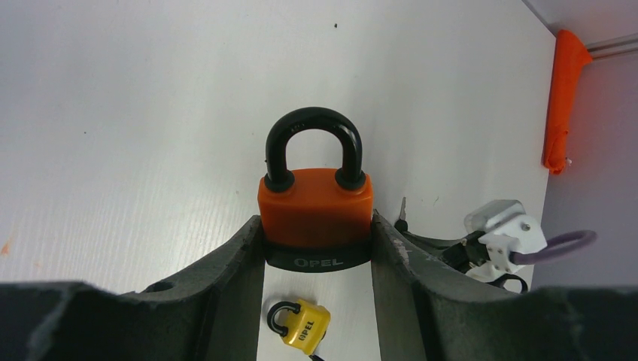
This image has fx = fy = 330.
Suppose a depth-based mist overlay is applied to the picture. Which of the yellow padlock at (302, 331) or the black shackle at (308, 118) would be hidden more by the mist? Answer: the yellow padlock
To stretch a string straight from the camera to one object, which needs the longer string, the black shackle or the yellow padlock at (302, 331)? Answer: the yellow padlock
